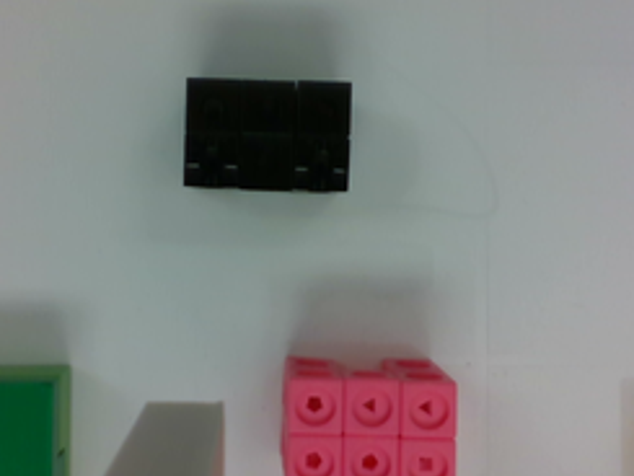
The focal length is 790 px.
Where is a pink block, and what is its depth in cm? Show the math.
Pixel: (425, 461)
Endpoints: (399, 465), (454, 465)
Apparent span = 454 − 399 = 55 px
True span ≈ 1.9 cm
Distance = focal length × true span / apparent span = 790 × 1.9 / 55 = 27.3 cm
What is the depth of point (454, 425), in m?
0.278
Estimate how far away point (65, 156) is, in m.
0.311
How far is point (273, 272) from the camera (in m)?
0.313
